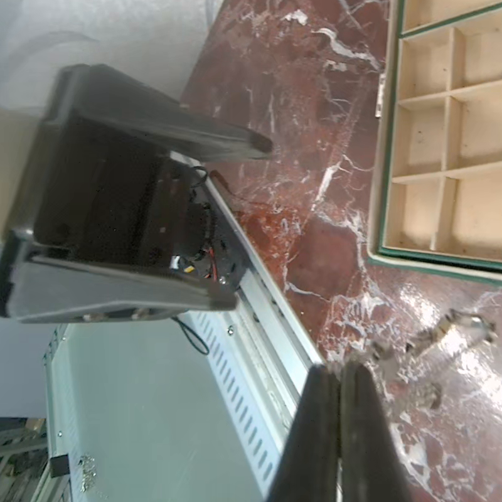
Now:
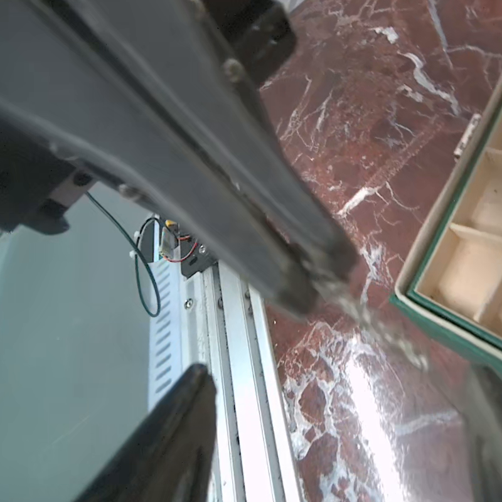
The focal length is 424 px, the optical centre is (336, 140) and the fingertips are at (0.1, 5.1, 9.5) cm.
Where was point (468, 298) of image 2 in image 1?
[426, 231]
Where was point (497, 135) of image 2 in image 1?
[402, 84]
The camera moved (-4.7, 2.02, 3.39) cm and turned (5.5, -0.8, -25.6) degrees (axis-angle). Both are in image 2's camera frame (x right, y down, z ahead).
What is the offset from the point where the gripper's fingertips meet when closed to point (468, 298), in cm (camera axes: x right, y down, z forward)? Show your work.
Same point in image 1: (426, 231)
Lens distortion: small
With the camera's turn undone = (426, 231) rotated by (-5.5, 0.8, 25.6) degrees = (376, 306)
Parallax in x = 376 − 468 = -92 px
Pixels from centre = 376 − 336 = 40 px
Depth = (focal length × move right − pixels from centre × move ahead) ÷ parallax = (424 × (-4.7) − 40 × 3.39) ÷ (-92) = (-1992.8 − 135.6) ÷ (-92) = -2128.4 ÷ (-92) = 23.1 cm
Right of the camera ≈ 7.2 cm
Down from the camera ≈ 8.1 cm
From the fingertips = (right, down, depth) − fingertips = (7.2, 8.1, 23.1) − (0.1, 5.1, 9.5) = (7.1, 3.0, 13.6) cm
Would the fingertips close on that exact spot? no
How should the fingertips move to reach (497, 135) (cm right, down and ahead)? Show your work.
Same point in image 1: (402, 84)
Lens distortion: small
With the camera's turn undone = (402, 84) rotated by (-5.5, 0.8, 25.6) degrees = (416, 159)
Parallax in x = 416 − 497 = -81 px
Pixels from centre = 416 − 336 = 80 px
Depth = (focal length × move right − pixels from centre × move ahead) ÷ parallax = (424 × (-4.7) − 80 × 3.39) ÷ (-81) = (-1992.8 − 271.2) ÷ (-81) = -2264 ÷ (-81) = 28.0 cm
Right of the camera = (x − centre x) × depth ÷ focal length = (497 − 336) × 28.0 ÷ 424 = 10.6 cm
Down from the camera = (y − centre y) × depth ÷ focal length = (135 − 140) × 28.0 ÷ 424 = -0.3 cm
From the fingertips = (right, down, depth) − fingertips = (10.6, -0.3, 28.0) − (0.1, 5.1, 9.5) = (10.5, -5.4, 18.5) cm
Would the fingertips close on that exact spot? no
